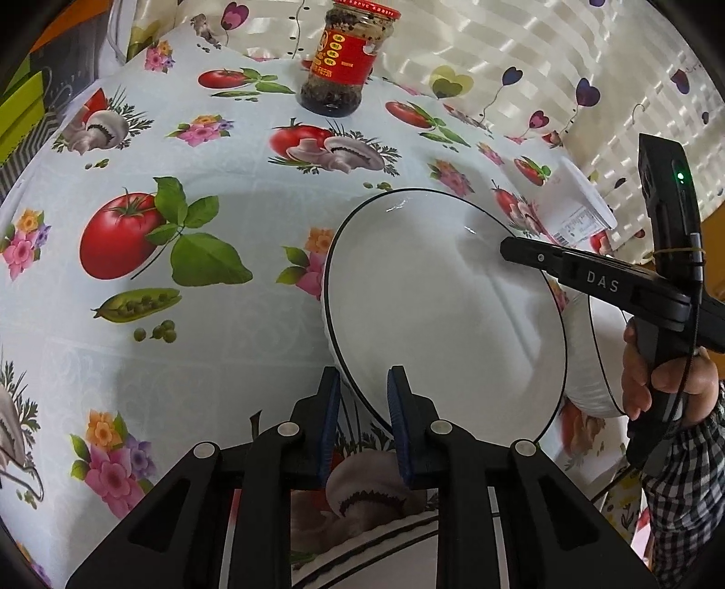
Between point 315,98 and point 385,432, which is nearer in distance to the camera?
point 385,432

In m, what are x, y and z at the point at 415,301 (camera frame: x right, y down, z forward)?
(0.034, -0.001, 0.168)

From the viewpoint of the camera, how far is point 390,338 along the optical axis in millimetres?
152

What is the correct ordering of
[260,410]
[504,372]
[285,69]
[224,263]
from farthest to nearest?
[285,69] > [504,372] > [224,263] > [260,410]

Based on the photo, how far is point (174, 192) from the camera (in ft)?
0.477

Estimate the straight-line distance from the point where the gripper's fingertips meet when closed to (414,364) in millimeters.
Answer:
38

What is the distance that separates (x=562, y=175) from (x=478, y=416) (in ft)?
0.988

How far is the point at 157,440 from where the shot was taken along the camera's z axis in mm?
93

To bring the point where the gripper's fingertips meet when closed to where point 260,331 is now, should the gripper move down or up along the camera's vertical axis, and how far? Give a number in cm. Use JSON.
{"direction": "up", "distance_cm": 2.1}

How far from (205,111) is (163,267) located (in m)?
0.180

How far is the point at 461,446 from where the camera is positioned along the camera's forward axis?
0.068 m

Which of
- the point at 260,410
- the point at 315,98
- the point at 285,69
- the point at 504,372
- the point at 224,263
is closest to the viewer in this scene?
the point at 260,410

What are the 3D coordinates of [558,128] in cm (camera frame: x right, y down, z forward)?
(41.0, -36.3, 37.8)

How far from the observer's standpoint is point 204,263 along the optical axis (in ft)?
0.447

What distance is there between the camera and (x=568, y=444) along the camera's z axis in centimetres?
17.2

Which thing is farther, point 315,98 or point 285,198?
point 315,98

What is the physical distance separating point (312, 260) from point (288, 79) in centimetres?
28.5

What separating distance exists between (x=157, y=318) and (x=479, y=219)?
0.219 metres

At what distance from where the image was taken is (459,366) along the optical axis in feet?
0.532

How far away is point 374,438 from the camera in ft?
0.425

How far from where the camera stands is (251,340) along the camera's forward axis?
130 millimetres

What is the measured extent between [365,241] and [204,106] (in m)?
0.227

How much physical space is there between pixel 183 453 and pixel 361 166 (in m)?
0.233

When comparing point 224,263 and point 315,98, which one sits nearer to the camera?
point 224,263

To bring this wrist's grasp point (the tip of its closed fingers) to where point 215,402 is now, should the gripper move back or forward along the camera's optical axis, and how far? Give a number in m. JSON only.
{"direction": "back", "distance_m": 0.019}

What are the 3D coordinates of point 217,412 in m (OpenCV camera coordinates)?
(-0.066, 0.050, 0.110)

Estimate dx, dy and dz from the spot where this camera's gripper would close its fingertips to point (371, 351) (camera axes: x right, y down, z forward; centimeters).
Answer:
(0.6, -1.0, 1.2)
